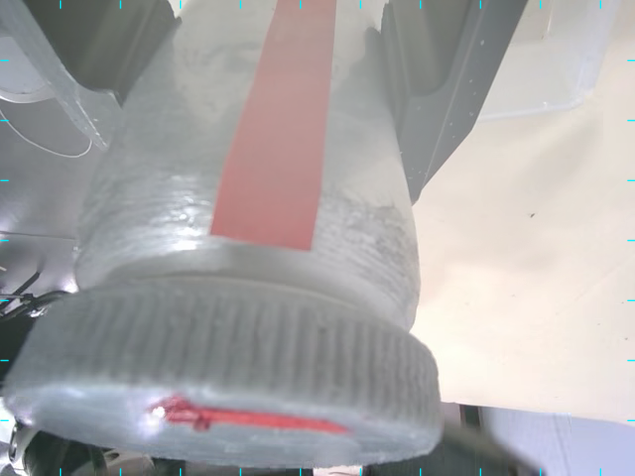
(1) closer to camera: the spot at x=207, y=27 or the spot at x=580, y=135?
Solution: The spot at x=207, y=27.
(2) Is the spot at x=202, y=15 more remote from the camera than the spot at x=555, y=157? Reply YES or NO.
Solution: NO.
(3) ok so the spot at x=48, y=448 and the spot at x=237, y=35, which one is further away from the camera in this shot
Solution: The spot at x=48, y=448.
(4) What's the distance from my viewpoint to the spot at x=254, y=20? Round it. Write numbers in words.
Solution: Six centimetres.
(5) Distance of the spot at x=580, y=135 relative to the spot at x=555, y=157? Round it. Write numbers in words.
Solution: Two centimetres.
